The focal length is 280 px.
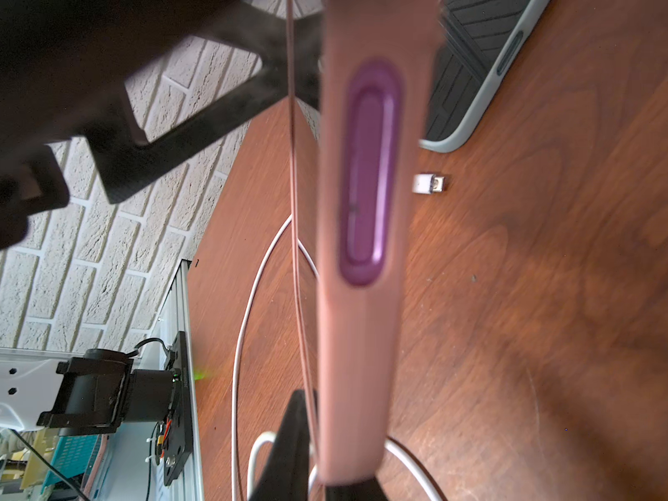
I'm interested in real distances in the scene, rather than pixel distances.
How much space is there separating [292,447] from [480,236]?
121mm

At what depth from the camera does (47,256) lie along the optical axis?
51.1 centimetres

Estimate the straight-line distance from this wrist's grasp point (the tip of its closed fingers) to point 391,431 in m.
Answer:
0.074

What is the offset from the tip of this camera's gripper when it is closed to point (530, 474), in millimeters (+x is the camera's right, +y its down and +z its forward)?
(75, 26, 10)

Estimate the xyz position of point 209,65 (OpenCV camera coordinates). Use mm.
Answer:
(-233, -323, 509)

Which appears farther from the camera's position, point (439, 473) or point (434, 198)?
point (434, 198)

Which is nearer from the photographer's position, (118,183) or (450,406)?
(118,183)

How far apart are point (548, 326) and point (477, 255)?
39 millimetres

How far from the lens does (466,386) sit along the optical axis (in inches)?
5.08

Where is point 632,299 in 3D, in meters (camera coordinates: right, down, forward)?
(0.099, 0.015, 0.098)

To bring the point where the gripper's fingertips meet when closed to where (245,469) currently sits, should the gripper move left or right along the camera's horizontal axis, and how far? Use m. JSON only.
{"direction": "left", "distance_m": 0.074}

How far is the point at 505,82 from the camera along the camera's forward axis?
0.153m

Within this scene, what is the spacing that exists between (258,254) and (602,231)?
0.300 m

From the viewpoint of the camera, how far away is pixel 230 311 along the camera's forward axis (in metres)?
0.358

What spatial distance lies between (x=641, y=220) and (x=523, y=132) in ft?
0.194

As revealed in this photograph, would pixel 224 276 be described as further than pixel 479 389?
Yes

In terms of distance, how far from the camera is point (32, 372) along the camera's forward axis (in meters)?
0.290

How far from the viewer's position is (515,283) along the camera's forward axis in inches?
4.92

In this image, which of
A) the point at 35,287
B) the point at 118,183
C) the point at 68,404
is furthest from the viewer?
the point at 35,287

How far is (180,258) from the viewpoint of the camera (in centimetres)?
63.7

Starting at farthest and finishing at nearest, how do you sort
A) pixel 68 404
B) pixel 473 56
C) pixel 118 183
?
pixel 68 404, pixel 473 56, pixel 118 183

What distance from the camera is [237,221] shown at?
16.92 inches

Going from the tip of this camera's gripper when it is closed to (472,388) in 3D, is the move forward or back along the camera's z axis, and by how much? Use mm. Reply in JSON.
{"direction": "forward", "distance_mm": 31}

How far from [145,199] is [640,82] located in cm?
66.7

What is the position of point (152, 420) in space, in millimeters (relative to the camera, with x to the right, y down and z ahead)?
(-252, 219, 380)

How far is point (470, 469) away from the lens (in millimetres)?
120

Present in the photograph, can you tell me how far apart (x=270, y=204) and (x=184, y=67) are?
34.9cm
